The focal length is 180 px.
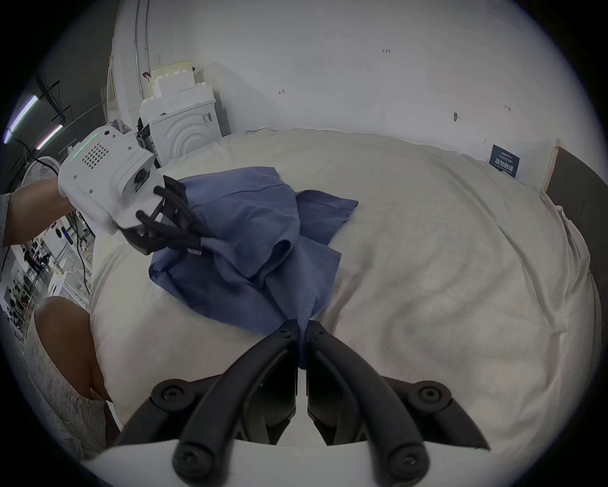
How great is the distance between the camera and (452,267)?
0.17m

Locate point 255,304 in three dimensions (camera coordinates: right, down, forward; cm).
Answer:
(-4.6, 5.7, 16.0)

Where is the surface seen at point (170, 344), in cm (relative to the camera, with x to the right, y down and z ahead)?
(-14.7, 11.1, 14.1)

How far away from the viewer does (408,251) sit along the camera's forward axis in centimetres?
19.6

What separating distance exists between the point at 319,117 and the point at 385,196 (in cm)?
87.1

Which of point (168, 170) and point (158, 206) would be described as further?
point (168, 170)

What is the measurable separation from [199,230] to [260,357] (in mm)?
168

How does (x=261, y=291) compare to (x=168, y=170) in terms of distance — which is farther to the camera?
(x=168, y=170)

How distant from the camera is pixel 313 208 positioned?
0.854ft

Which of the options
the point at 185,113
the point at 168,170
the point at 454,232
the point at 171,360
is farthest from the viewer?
the point at 185,113

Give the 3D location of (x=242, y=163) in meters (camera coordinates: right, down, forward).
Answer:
(-0.188, -0.242, 0.492)

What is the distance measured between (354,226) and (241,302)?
170 mm

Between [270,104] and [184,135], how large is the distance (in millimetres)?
649

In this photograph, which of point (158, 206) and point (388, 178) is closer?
point (158, 206)

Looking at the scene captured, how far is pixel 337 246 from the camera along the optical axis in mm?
216

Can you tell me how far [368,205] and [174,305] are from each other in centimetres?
30.8

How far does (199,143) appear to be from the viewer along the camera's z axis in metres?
1.07

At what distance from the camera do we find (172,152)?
3.039ft

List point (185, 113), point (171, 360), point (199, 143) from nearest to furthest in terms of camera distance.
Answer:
point (171, 360) < point (185, 113) < point (199, 143)

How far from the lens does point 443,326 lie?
0.13 meters

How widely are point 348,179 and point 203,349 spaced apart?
35.6 cm

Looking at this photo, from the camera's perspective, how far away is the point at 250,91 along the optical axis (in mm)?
943

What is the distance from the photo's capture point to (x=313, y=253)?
179mm
